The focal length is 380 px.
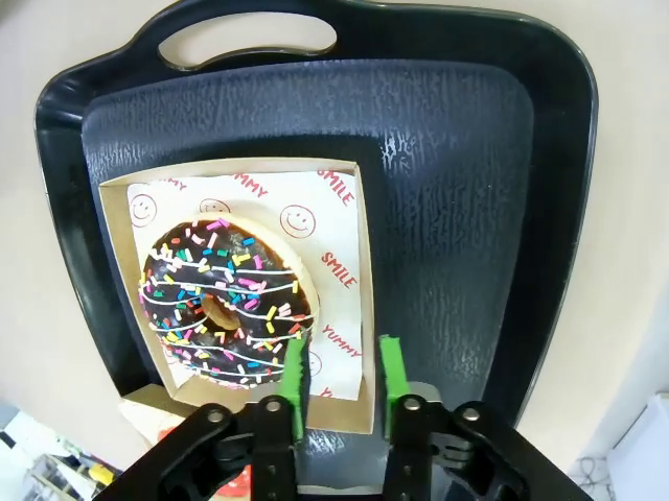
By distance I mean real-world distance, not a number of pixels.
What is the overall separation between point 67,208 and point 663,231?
344 millimetres

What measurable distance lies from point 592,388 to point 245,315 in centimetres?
21.2

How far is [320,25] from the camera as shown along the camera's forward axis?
13.5cm

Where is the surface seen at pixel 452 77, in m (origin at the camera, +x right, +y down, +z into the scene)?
(0.047, -0.074, 0.137)

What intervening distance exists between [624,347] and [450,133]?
0.538 ft

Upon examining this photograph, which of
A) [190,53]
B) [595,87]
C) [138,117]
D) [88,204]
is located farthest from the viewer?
[88,204]

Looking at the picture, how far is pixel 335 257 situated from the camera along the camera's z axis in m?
0.16

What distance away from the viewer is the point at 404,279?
18.3cm

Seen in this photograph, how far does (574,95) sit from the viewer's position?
0.11 metres

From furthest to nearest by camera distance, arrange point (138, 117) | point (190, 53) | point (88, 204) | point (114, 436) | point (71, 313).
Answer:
point (114, 436) > point (71, 313) > point (88, 204) > point (138, 117) > point (190, 53)

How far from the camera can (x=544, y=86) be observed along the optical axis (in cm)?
12.1

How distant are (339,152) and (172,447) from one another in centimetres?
13.2

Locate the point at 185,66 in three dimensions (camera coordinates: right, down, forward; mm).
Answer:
(-72, -93, 156)

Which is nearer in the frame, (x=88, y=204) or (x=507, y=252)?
(x=507, y=252)

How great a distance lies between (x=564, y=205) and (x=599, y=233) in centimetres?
4.3

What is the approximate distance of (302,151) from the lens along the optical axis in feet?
0.55

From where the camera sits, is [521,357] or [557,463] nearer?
[521,357]

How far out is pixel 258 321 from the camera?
166 mm

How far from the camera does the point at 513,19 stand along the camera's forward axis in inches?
4.01

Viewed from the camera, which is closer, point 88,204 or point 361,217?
point 361,217

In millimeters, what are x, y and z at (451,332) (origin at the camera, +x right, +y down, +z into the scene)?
(60, 38, 190)

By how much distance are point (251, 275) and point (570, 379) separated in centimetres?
19.3

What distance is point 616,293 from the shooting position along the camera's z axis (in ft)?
0.53
